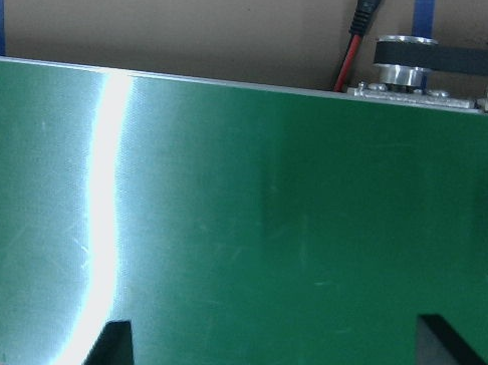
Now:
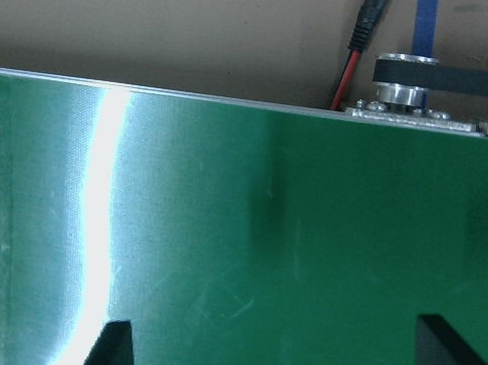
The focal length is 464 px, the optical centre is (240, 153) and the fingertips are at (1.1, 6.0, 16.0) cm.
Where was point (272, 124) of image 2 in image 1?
[275, 107]
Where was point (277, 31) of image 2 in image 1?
[279, 17]
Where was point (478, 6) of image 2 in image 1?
out of view
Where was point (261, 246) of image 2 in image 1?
[269, 233]
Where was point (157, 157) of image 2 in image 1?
[161, 144]
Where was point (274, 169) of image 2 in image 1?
[279, 152]
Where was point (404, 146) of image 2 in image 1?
[404, 125]
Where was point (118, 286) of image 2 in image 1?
[124, 279]
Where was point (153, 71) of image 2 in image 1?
[157, 59]
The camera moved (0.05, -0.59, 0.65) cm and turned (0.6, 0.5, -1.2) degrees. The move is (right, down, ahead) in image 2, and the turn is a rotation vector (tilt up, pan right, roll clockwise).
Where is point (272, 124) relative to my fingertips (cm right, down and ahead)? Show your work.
Same point in image 1: (275, 107)
Lens distortion: small, but the parallax is too slight for a reliable depth
Depth by eye ≈ 18.9 cm
Right of the camera = (x - centre x) · depth / focal length = (272 - 240) · 18.9 / 464 = 1.3 cm
Down from the camera = (y - centre y) · depth / focal length = (124 - 153) · 18.9 / 464 = -1.2 cm
Offset = (right, down, depth) - fingertips = (1.3, -1.2, 18.9) - (1.1, 6.0, 16.0) = (0.2, -7.2, 2.9) cm
Between the fingers? no
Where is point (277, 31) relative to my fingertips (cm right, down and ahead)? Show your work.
Same point in image 1: (279, 17)
Lens distortion: small
Corrected for the turn = (279, 17) rotated by (-0.6, -0.5, 1.2) degrees = (278, 23)
Disparity in y = 23 - 31 = -8 px, too small to triangulate
Depth by eye ≈ 24.7 cm
Right of the camera = (x - centre x) · depth / focal length = (277 - 240) · 24.7 / 464 = 2.0 cm
Down from the camera = (y - centre y) · depth / focal length = (31 - 153) · 24.7 / 464 = -6.5 cm
Offset = (right, down, depth) - fingertips = (2.0, -6.5, 24.7) - (1.1, 6.0, 16.0) = (0.9, -12.5, 8.7) cm
Between the fingers? no
